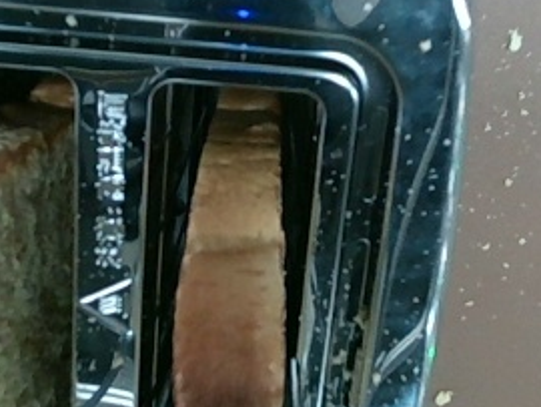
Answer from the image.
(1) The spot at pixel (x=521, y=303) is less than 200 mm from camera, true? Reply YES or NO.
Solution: NO
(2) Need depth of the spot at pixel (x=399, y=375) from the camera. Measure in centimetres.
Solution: 19 cm
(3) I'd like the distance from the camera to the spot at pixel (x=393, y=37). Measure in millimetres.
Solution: 153 mm
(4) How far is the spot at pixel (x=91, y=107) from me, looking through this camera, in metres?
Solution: 0.16 m
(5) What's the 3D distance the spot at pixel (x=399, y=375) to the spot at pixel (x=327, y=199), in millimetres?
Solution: 47 mm
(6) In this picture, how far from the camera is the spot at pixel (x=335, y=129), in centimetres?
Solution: 16 cm
